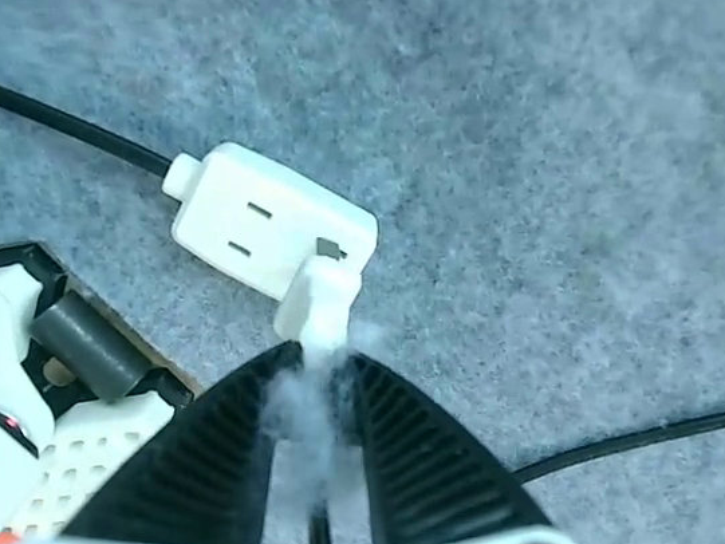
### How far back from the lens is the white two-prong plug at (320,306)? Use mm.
approximately 125 mm

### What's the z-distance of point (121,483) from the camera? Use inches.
approximately 3 in

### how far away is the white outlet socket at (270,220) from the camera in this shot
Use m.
approximately 0.15 m

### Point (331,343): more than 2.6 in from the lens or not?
yes

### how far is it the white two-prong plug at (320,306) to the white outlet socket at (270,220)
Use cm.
approximately 4 cm

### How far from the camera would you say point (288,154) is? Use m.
approximately 0.16 m

